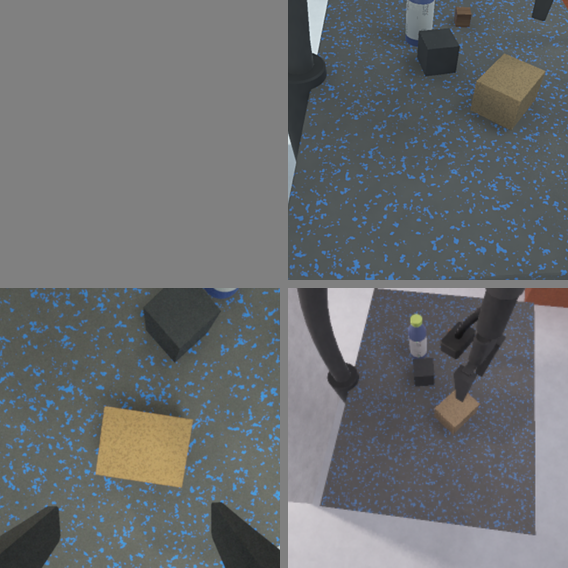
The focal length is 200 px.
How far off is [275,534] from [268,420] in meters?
0.162

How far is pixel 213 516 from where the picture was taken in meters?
0.090

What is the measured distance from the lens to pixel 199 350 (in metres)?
0.263

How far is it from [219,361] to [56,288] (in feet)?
0.780

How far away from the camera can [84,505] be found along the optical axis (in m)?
0.291

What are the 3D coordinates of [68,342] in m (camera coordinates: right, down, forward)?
(-0.095, -0.116, 0.276)

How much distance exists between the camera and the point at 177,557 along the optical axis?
0.285 meters

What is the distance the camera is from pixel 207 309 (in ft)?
0.669

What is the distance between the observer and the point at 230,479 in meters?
0.271

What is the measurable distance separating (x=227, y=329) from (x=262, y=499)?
0.777 ft

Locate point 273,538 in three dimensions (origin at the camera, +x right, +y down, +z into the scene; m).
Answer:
(0.190, 0.156, 0.271)

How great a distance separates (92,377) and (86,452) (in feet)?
0.342

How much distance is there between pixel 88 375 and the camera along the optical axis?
27.7 centimetres

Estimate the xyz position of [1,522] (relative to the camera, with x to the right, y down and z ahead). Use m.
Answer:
(-0.200, 0.137, 0.303)

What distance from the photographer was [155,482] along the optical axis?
0.217 metres

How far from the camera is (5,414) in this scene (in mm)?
291
